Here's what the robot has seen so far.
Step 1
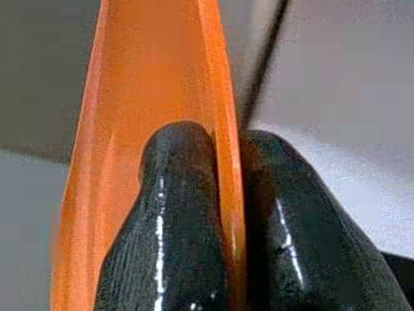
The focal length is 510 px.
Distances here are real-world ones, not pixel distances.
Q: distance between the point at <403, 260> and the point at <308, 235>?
14.9cm

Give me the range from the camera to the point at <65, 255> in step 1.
23.0cm

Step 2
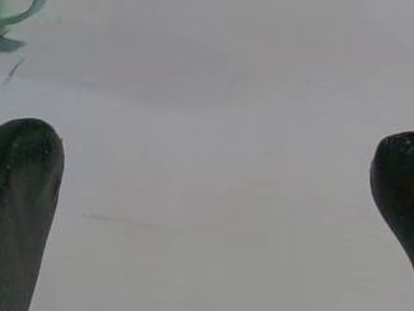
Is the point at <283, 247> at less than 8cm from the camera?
No

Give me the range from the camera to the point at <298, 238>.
18.4cm

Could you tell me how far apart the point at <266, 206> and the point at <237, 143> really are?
4.1cm

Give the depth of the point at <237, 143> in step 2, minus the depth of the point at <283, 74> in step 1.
-13.4cm

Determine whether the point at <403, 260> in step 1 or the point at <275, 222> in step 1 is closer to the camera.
The point at <275, 222> in step 1

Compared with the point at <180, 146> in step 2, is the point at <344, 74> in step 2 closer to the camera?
No

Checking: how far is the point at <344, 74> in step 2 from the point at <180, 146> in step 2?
12.2cm

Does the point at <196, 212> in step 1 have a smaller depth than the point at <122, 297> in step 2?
Yes

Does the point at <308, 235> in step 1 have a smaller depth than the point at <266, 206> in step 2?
Yes

